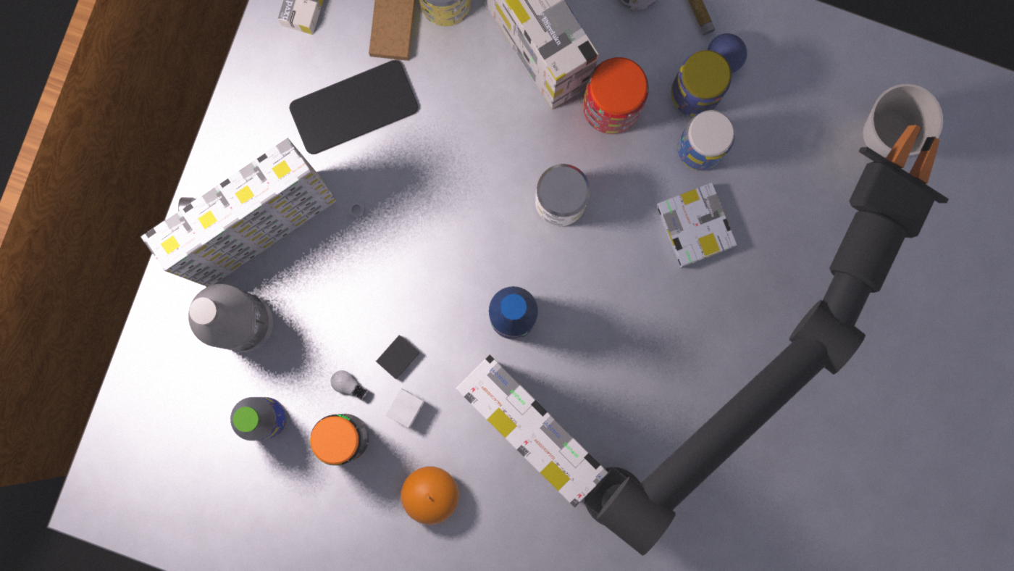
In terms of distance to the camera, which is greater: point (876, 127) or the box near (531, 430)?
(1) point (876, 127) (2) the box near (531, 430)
(1) point (876, 127)
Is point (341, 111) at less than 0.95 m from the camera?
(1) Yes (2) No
(2) No
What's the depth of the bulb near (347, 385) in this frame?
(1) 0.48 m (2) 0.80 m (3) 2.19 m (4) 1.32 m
(3) 2.19 m
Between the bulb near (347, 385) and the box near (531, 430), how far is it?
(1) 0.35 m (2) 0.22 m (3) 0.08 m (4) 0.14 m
(1) 0.35 m
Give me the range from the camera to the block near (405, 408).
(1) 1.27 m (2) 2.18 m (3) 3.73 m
(2) 2.18 m
